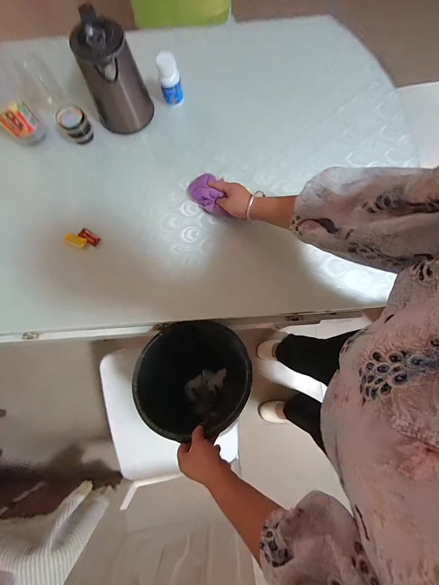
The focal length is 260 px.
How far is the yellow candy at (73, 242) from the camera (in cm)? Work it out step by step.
Edges: (63, 237), (88, 245)
Actual size ≈ 6.0 cm
Size in pixels = √((88 − 63)² + (245 − 237)²) = 26 px
Distance = focal length × actual size / size in pixels = 260 × 6.0 / 26 = 60.0 cm
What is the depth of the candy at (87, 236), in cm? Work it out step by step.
Edges: (80, 231), (99, 244)
Actual size ≈ 5.5 cm
Size in pixels = √((99 − 80)² + (244 − 231)²) = 23 px
Distance = focal length × actual size / size in pixels = 260 × 5.5 / 23 = 62.2 cm
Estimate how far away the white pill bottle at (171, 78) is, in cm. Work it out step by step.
Edges: (164, 51), (175, 105)
Actual size ≈ 13.8 cm
Size in pixels = √((175 − 164)² + (105 − 51)²) = 55 px
Distance = focal length × actual size / size in pixels = 260 × 13.8 / 55 = 65.2 cm
